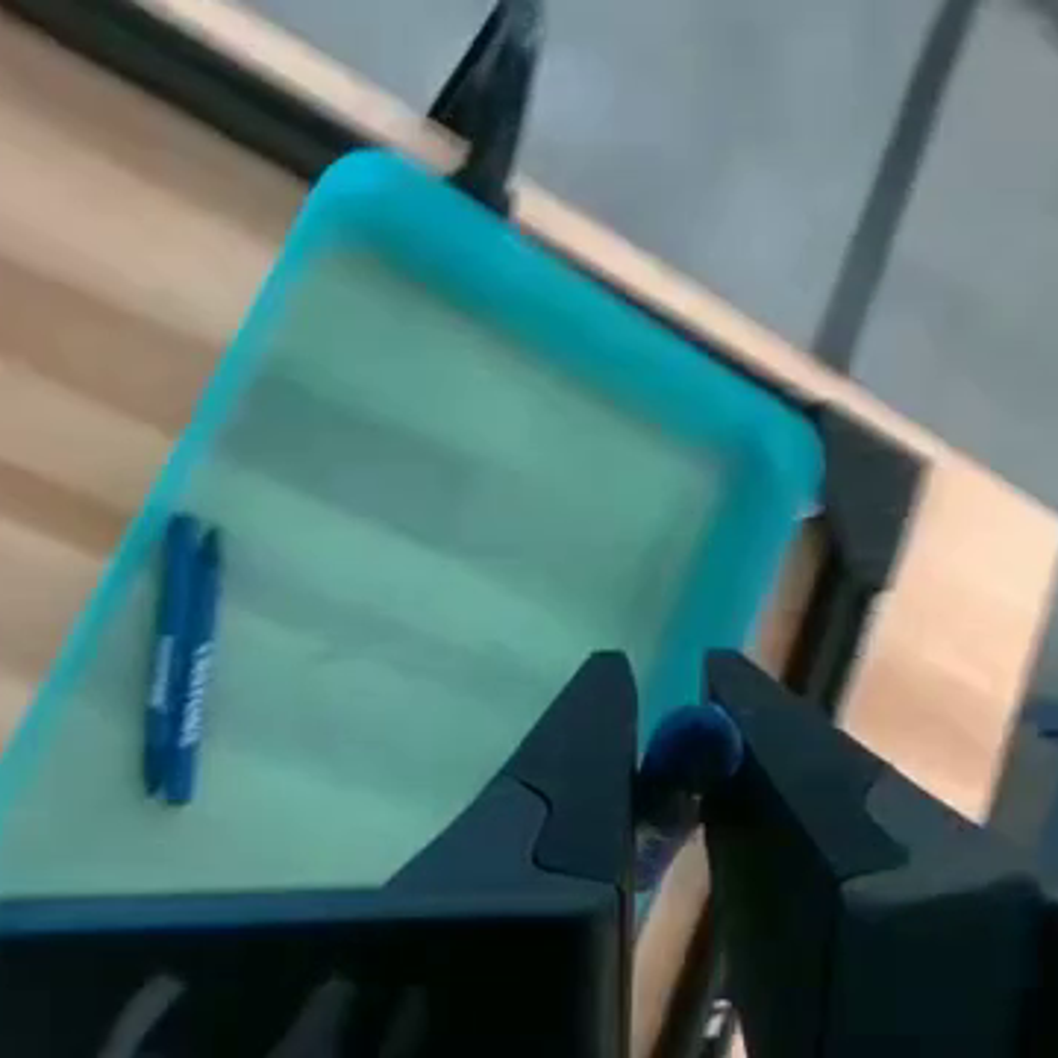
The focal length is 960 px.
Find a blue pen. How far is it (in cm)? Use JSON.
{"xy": [177, 539], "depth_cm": 30.5}
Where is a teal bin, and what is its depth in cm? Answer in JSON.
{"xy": [498, 483], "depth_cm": 35.6}
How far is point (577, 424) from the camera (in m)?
0.37
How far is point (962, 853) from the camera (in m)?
0.06
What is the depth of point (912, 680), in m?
0.44
